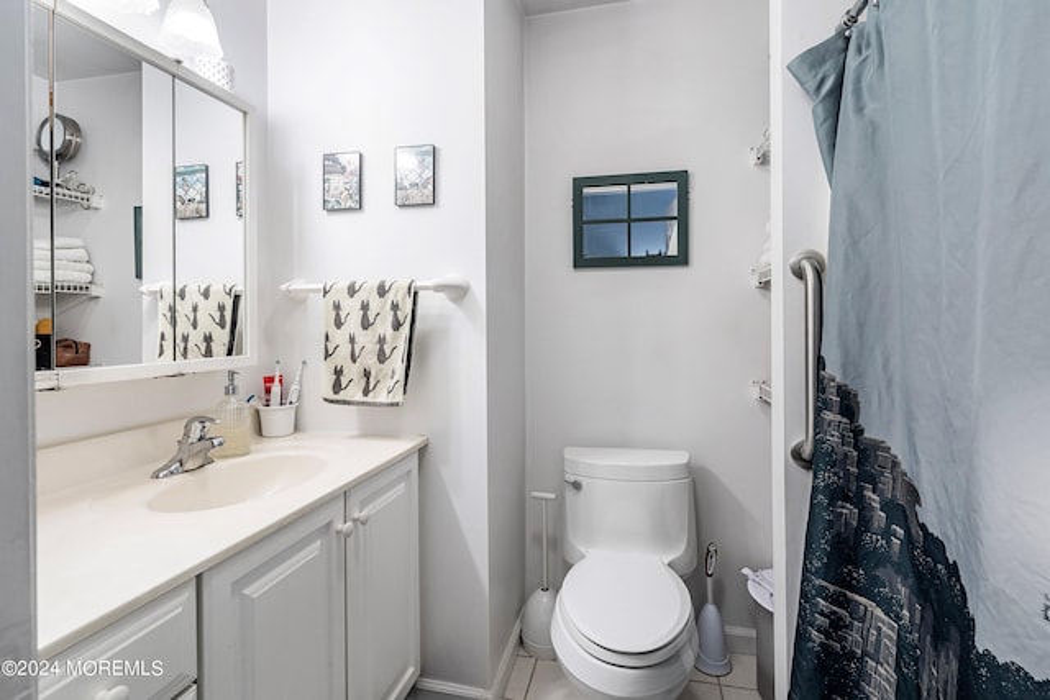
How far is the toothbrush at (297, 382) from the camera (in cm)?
159.8
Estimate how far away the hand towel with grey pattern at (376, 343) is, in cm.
146.7
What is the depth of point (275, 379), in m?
1.56
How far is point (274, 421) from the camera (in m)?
1.54
